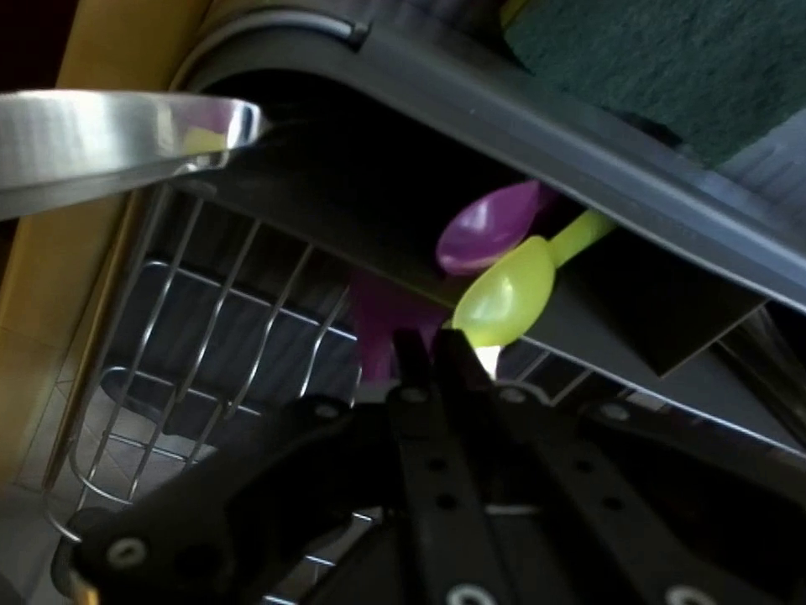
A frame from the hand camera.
Q: Which word wrongly describes where the sponge located at x=713, y=65 is relative to the purple spoon located at x=489, y=225, left or right?
A: left
Q: Working up from the photo's lower edge, would the sponge located at x=713, y=65 be met later than the yellow-green spoon located at x=504, y=301?
A: yes
Q: Reading the picture downward from its upper edge, which comes last, the yellow-green spoon located at x=504, y=301 or the sponge located at x=713, y=65?
A: the yellow-green spoon
Q: To slide the purple spoon located at x=489, y=225 toward the sponge located at x=713, y=65, which way do I push it, right or left, from the camera's view?
A: right
